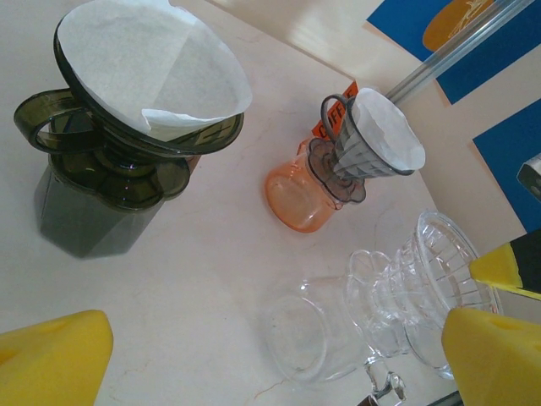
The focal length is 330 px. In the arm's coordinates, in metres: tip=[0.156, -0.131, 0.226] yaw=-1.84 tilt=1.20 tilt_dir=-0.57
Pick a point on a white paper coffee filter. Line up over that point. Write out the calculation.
White paper coffee filter: at (155, 67)
Spot straight below the gripper: (91, 401)
Error right in the picture ≈ -0.049 m, ignoring height (the point only appears right of the landing spot because of the viewpoint)
Error up in the picture ≈ 0.163 m
Picture right, in the arm's axes = (cos(yaw), sin(yaw)) = (cos(-1.84), sin(-1.84)) = (-0.266, -0.964)
Picture up, in the arm's axes = (-sin(yaw), cos(yaw)) = (0.964, -0.266)
Move = error right × picture right + error up × picture up = -0.049 × (-0.266, -0.964) + 0.163 × (0.964, -0.266) = (0.170, 0.004) m
Goal = tip + move = (0.156, -0.131) + (0.170, 0.004) = (0.326, -0.127) m
Length of the move = √(0.170² + 0.004²) = 0.170 m
Lined up to begin with (within 0.02 m)? 0.170 ≥ 0.02, so no
